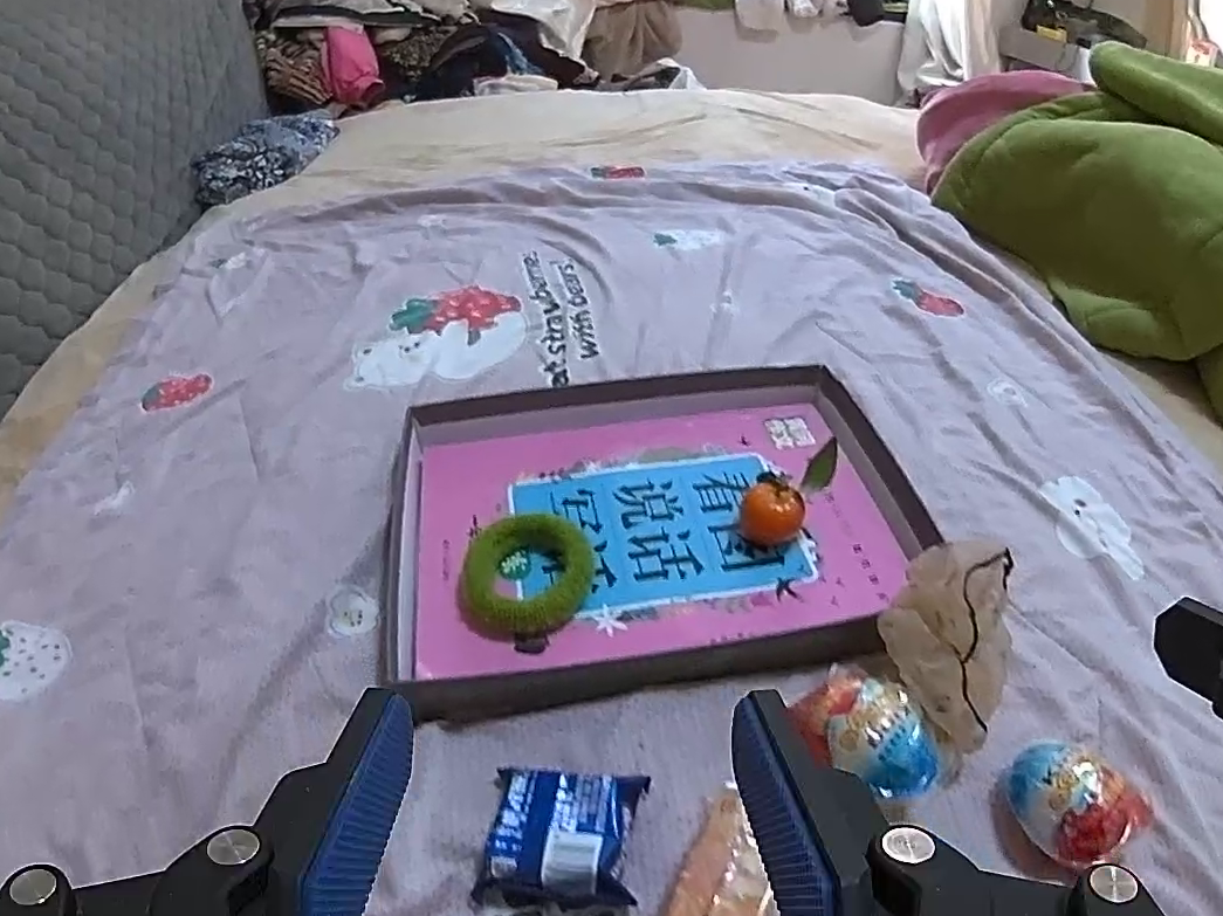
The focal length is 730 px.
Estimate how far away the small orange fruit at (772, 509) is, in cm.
42.7
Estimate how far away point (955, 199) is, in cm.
74.0
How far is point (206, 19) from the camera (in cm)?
109.1
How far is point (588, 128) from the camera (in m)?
1.184
